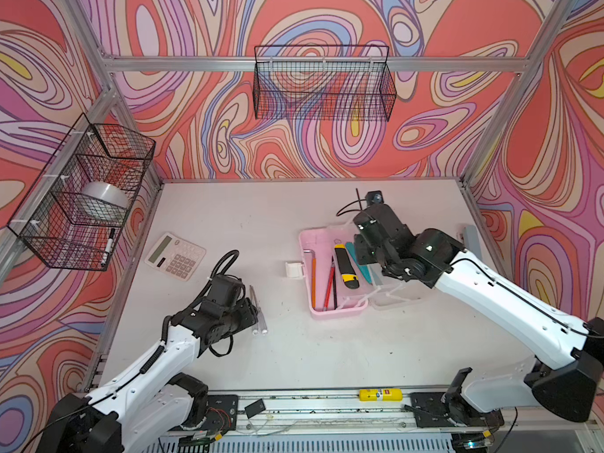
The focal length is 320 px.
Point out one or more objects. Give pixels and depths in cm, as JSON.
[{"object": "silver tape roll", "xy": [102, 194], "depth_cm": 75.0}, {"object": "pink calculator", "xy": [173, 254], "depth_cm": 99.9}]
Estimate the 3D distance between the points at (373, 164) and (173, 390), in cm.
96.0
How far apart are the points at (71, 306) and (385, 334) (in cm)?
80.5
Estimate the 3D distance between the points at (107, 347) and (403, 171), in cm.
112.4
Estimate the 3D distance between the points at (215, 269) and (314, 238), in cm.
41.8
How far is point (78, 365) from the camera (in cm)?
81.8
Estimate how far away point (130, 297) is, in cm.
94.2
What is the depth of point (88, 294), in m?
0.84
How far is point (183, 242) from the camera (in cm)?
102.9
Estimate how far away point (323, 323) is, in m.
0.89
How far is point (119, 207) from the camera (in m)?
0.72
